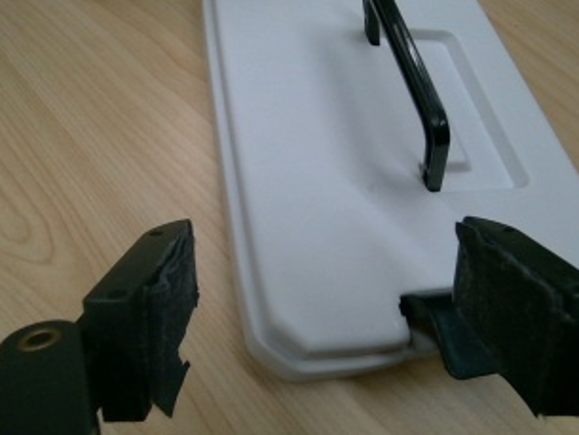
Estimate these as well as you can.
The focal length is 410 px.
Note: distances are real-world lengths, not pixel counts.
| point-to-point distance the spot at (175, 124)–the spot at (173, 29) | 7.0 cm |
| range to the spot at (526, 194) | 19.3 cm |
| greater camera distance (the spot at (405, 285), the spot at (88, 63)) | The spot at (88, 63) |
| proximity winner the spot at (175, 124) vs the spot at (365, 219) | The spot at (365, 219) |
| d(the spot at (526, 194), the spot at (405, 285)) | 8.4 cm |
